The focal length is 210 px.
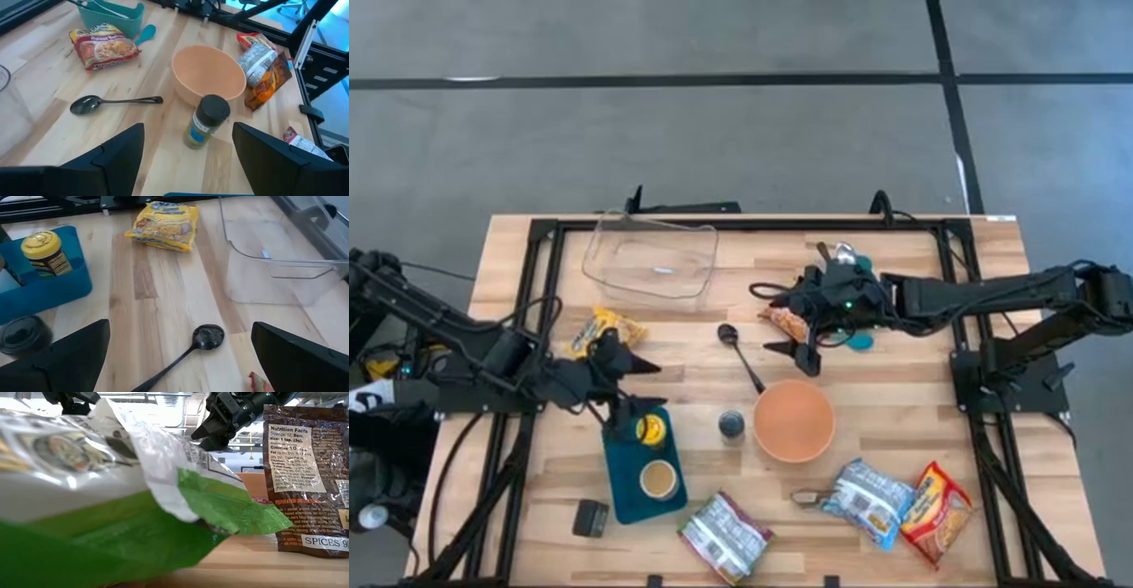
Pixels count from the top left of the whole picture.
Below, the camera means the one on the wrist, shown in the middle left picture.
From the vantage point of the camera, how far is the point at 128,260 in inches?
16.11

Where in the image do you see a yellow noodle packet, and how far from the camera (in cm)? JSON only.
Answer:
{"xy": [164, 216], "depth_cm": 42.3}

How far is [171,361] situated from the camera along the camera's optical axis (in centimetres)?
28.5

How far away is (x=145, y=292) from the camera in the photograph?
1.177 ft

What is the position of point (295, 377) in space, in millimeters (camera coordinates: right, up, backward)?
(45, -31, -80)

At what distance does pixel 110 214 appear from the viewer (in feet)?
1.669

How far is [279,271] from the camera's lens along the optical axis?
10.74 inches

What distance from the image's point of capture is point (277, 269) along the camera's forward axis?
0.268 m

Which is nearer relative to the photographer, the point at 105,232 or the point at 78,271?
the point at 78,271

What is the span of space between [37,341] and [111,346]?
11.6 centimetres

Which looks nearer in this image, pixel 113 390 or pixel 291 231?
pixel 113 390

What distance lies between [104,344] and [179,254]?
0.338 metres

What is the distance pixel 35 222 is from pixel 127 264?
29.4 centimetres

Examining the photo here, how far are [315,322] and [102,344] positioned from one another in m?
0.332

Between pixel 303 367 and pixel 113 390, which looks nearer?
pixel 303 367

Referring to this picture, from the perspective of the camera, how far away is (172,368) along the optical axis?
0.278 m

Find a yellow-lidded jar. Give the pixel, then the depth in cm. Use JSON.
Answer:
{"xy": [47, 250], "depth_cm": 26.8}

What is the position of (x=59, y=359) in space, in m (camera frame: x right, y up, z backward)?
(-0.036, -0.020, -0.062)

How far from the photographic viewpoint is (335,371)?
64mm

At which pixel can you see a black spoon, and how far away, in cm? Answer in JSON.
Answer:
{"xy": [207, 337], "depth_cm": 29.8}
